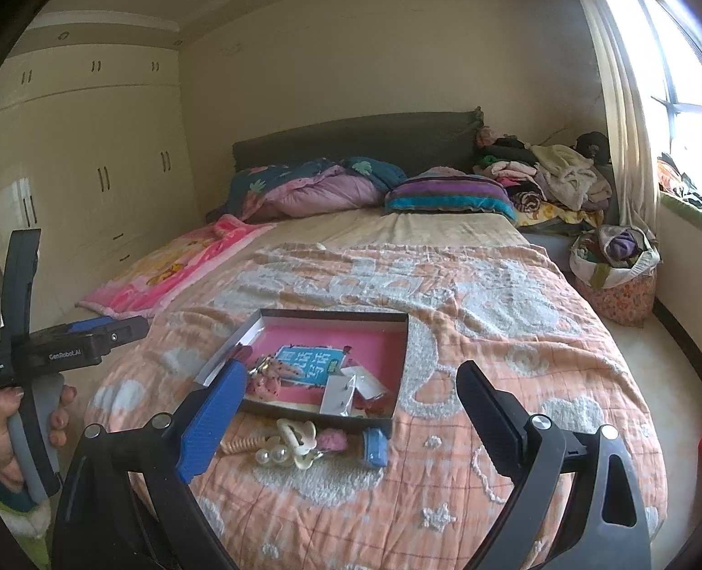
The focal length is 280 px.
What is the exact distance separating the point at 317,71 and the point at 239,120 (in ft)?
2.96

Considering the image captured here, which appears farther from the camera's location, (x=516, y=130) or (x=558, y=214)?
(x=516, y=130)

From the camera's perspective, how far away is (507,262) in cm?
68.7

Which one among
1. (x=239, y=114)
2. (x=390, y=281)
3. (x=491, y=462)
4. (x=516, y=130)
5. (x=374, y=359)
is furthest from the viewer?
(x=239, y=114)

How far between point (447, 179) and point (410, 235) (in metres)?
0.50

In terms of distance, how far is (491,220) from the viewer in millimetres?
1060

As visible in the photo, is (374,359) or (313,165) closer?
(374,359)

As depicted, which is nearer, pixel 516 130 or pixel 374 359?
pixel 374 359

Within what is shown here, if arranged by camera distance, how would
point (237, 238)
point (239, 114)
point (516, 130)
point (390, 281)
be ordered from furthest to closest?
point (239, 114), point (516, 130), point (237, 238), point (390, 281)

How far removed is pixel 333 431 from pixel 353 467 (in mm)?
50

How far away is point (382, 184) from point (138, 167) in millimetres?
2294

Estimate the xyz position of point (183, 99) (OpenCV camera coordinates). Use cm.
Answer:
(-189.2, -211.4, 220.3)

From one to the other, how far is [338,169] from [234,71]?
1.95 meters

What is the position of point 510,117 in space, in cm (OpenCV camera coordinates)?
(128.2, -135.4, 168.0)

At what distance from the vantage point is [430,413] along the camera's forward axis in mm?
321

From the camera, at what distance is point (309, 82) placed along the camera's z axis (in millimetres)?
1991

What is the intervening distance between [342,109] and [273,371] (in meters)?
2.33

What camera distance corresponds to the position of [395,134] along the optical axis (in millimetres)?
1892

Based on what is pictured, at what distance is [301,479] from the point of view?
0.867 feet

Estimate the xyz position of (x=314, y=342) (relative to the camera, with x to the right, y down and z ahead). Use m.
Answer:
(-0.066, 0.103, 0.492)

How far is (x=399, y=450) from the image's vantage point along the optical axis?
0.932 ft

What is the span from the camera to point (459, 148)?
1.80 meters

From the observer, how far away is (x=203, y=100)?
7.193 ft
